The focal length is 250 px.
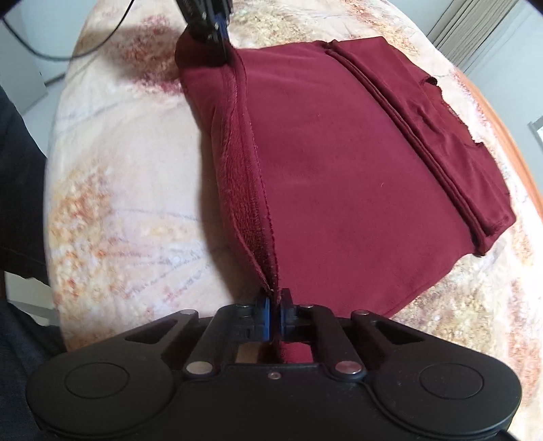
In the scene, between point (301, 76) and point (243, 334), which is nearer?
point (243, 334)

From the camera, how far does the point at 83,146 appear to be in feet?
0.599

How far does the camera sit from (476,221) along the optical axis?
256 millimetres

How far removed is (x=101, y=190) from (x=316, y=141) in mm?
204

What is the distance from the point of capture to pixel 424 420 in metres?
0.034

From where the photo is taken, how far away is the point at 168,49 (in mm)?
249

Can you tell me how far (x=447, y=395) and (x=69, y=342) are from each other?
22.2 centimetres

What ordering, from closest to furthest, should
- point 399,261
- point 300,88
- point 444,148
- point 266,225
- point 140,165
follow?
point 266,225, point 140,165, point 399,261, point 300,88, point 444,148

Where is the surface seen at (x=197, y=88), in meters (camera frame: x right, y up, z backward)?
(-0.079, 0.145, -0.215)

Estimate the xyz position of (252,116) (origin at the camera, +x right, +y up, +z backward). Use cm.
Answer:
(-2.3, 11.6, -23.3)

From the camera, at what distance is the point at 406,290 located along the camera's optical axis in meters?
0.203

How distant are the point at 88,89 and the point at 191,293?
10.63 inches

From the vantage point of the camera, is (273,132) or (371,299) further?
(273,132)

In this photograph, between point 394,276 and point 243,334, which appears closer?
point 243,334

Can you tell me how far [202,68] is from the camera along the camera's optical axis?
0.715ft

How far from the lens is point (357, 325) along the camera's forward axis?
8.3cm

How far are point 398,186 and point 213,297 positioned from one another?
21.0cm

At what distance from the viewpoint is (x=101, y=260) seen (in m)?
0.158

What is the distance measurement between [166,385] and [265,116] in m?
0.245

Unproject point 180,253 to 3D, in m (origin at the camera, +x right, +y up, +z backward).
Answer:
(-0.069, -0.015, -0.174)

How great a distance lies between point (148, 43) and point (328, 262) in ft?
1.195

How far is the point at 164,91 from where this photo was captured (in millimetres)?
219

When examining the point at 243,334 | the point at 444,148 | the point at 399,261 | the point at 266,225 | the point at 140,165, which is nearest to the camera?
the point at 243,334
